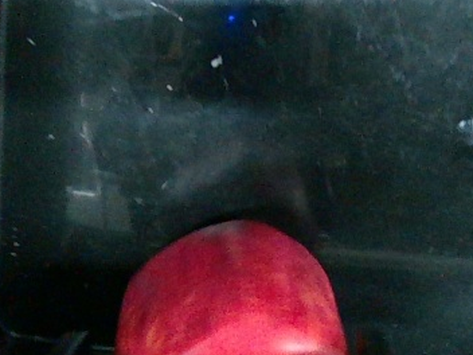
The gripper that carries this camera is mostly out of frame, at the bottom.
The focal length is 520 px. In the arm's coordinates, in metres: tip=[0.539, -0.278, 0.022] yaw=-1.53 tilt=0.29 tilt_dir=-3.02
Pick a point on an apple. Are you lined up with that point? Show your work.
Apple: at (233, 347)
Where the gripper would land: (225, 348)
Error right in the picture ≈ 0.003 m
Error up in the picture ≈ 0.029 m
Picture right, in the arm's axes = (cos(yaw), sin(yaw)) = (cos(-1.53), sin(-1.53)) = (0.041, -0.999)
Picture up, in the arm's axes = (-sin(yaw), cos(yaw)) = (0.999, 0.041)
Move = error right · picture right + error up · picture up = 0.003 · (0.041, -0.999) + 0.029 · (0.999, 0.041) = (0.029, -0.002) m
Goal = tip + move = (0.539, -0.278) + (0.029, -0.002) = (0.568, -0.280) m
Length of the move = √(0.029² + (-0.002)²) = 0.029 m
Lined up (within 0.02 m)? 0.029 ≥ 0.02, so no
